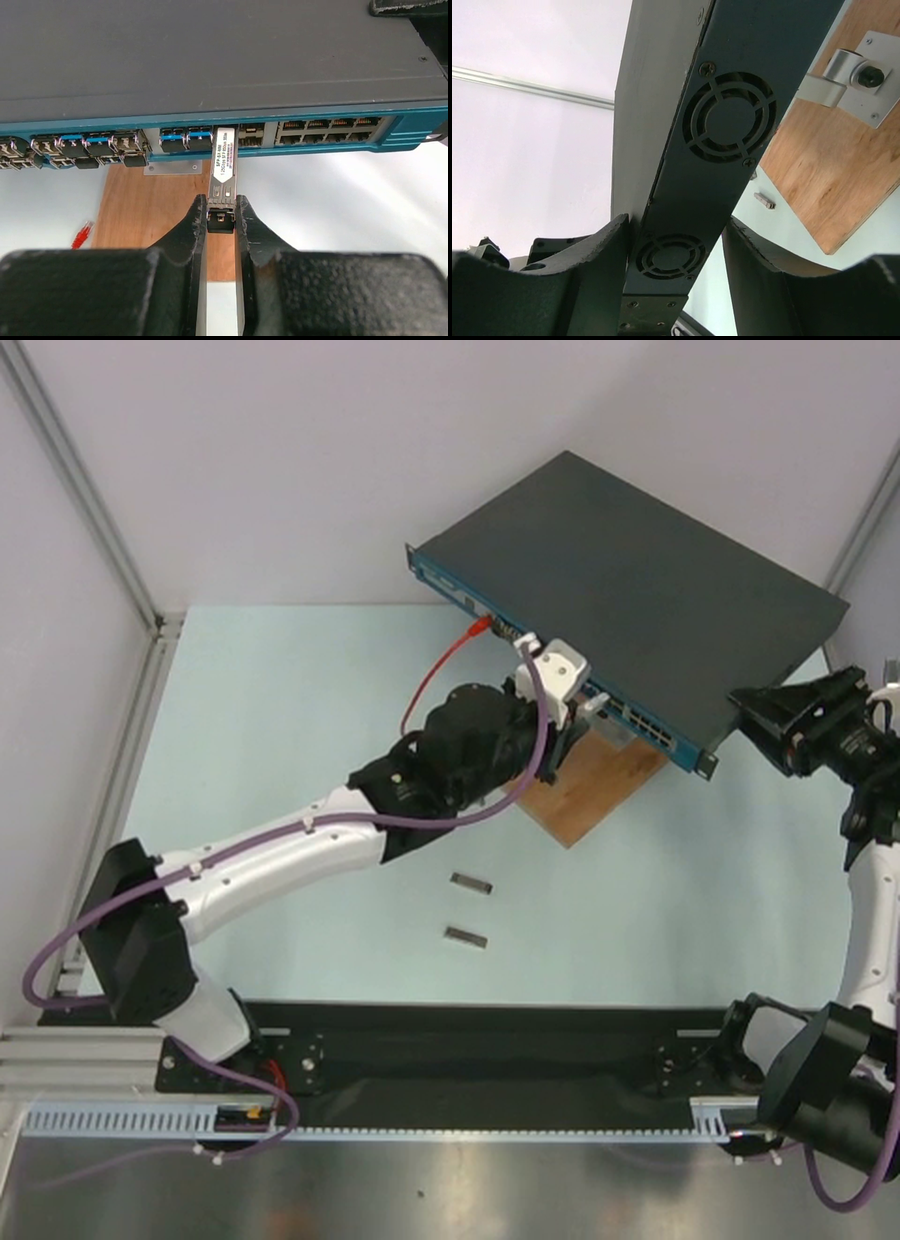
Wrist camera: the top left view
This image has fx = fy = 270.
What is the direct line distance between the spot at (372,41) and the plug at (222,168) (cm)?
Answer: 12.1 cm
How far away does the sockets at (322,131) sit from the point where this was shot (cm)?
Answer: 15.8 cm
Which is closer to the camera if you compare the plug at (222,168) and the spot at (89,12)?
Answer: The plug at (222,168)
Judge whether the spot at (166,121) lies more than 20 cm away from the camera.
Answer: No
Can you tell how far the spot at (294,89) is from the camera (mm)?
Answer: 147 mm
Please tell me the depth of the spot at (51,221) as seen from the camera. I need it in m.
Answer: 0.435 m
